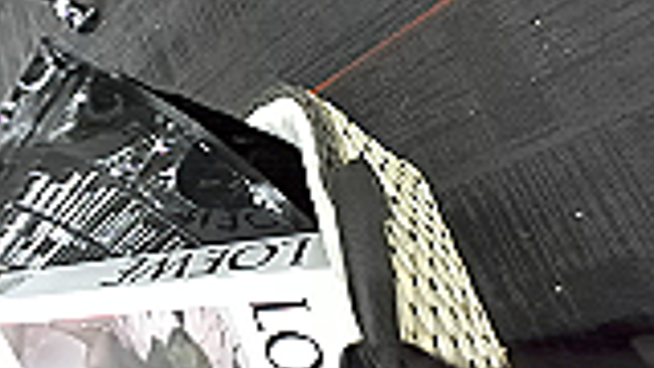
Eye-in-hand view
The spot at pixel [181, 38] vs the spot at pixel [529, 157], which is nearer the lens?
The spot at pixel [529, 157]
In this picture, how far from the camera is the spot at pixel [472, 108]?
50.7 centimeters
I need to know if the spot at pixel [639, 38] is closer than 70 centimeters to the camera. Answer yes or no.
Yes
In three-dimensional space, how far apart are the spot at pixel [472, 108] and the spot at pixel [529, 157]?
10.1 centimeters
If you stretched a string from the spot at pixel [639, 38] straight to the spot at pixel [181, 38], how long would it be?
79.8 centimeters
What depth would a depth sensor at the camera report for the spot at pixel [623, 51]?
42.2 centimeters
